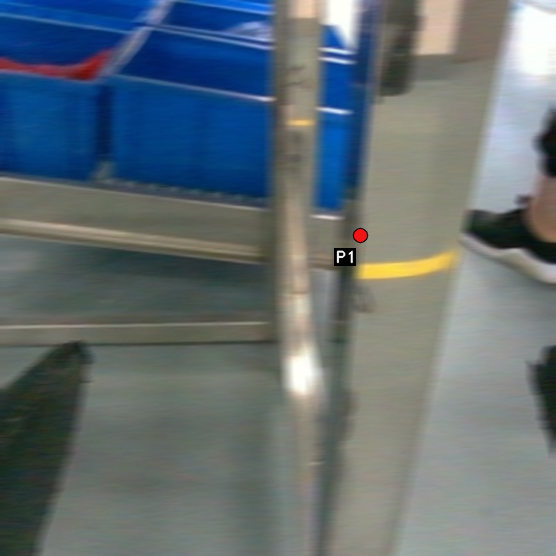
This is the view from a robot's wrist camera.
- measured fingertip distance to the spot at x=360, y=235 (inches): 3.6
